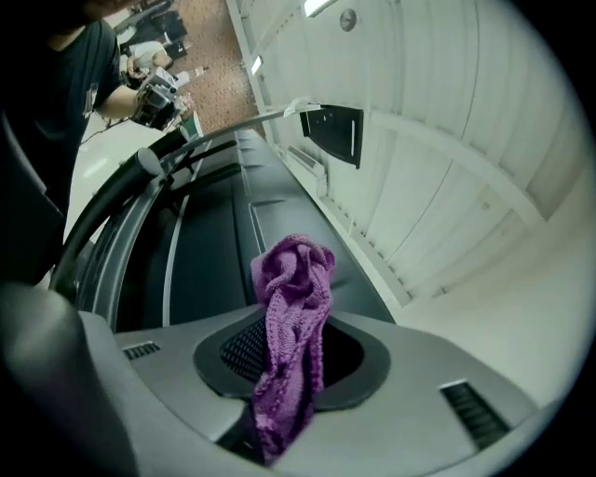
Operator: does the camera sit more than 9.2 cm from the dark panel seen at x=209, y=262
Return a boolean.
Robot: True
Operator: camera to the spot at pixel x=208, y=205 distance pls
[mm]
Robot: 222 mm.
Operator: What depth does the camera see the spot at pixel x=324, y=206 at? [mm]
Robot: 2572 mm.
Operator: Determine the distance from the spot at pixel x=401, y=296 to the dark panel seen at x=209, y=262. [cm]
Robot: 212.1 cm.
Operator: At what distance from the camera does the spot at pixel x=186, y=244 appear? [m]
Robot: 0.175 m.
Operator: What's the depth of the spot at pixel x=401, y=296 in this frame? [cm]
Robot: 148.8 cm.
